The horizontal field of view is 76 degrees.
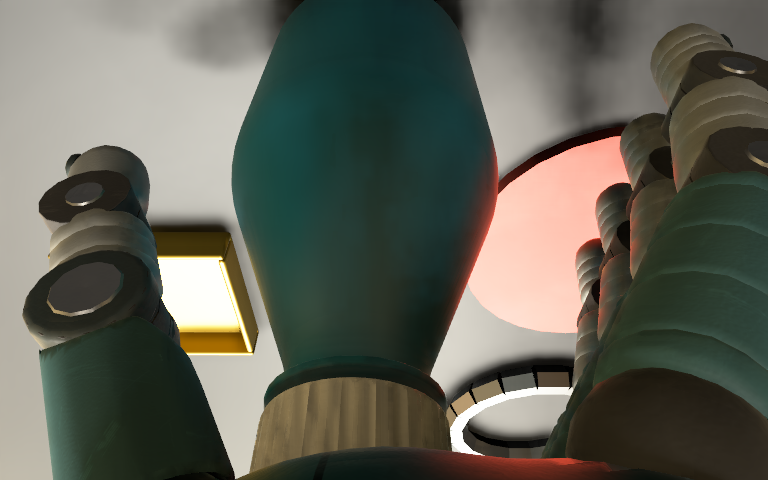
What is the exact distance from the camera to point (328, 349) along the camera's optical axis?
0.252 ft

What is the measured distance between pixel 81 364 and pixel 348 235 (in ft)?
0.163

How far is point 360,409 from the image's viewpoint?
0.066 m

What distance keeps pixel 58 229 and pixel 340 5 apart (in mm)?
87

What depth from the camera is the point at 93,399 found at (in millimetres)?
78

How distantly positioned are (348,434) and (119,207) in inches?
3.35

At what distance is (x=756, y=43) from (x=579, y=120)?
0.057 meters

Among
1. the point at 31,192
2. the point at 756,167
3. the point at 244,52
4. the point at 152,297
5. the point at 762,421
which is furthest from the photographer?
the point at 31,192

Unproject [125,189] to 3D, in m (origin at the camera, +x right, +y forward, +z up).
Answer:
(-0.063, 0.121, 0.012)

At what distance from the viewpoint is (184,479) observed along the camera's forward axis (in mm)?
73

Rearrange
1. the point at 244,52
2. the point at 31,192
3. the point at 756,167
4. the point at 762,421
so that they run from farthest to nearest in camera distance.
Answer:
1. the point at 31,192
2. the point at 244,52
3. the point at 756,167
4. the point at 762,421

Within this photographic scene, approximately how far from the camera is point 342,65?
10.2cm

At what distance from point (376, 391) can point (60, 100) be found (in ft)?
0.563

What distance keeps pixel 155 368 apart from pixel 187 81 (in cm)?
11.9

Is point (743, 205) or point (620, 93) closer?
point (743, 205)

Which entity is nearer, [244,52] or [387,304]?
[387,304]

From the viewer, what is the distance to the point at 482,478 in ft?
0.125

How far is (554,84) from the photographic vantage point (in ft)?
0.562

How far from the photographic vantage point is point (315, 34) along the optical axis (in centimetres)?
11.8

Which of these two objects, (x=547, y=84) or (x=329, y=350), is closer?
(x=329, y=350)

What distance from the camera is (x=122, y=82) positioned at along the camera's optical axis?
171mm

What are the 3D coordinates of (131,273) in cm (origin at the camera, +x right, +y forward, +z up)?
(-5.0, 9.9, -0.7)

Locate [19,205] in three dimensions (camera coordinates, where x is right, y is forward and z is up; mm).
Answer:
(-154, 209, 15)
